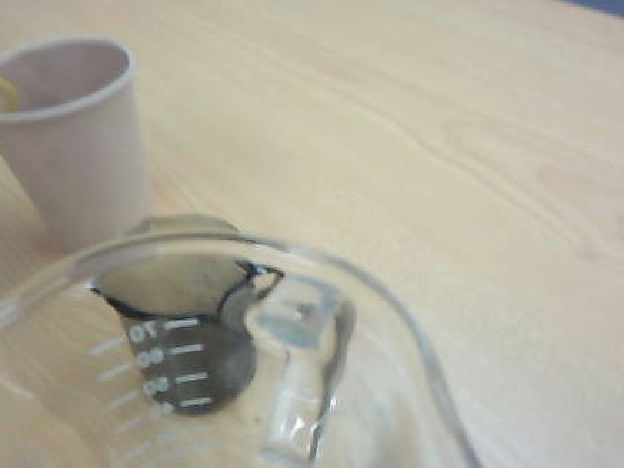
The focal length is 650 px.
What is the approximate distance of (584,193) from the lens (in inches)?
13.67

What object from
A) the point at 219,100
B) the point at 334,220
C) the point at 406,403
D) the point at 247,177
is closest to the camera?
the point at 406,403

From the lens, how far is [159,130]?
0.424m

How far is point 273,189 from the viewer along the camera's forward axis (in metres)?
0.369

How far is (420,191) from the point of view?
358mm

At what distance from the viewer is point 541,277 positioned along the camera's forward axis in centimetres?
30.5

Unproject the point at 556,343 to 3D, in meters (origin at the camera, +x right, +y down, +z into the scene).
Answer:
(0.101, 0.045, 0.277)

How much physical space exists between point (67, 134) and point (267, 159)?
0.140 meters

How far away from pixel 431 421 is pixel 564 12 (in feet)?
1.231

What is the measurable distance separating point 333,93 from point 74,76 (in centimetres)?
17.9

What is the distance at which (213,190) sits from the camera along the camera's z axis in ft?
1.218

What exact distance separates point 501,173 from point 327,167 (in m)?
0.096

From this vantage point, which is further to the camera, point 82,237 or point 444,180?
point 444,180

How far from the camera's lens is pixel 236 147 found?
0.403 metres

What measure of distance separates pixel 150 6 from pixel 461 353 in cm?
44.9

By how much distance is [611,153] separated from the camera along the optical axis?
371 mm

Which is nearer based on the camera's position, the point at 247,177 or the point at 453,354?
the point at 453,354

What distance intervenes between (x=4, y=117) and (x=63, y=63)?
0.224ft

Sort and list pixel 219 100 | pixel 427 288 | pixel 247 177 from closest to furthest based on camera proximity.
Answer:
pixel 427 288
pixel 247 177
pixel 219 100

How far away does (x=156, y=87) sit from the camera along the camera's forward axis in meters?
0.467

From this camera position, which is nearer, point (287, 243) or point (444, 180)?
point (287, 243)

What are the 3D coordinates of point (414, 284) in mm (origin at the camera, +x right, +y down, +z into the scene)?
(48, 24, 307)

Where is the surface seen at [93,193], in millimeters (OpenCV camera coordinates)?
(-104, -19, 303)
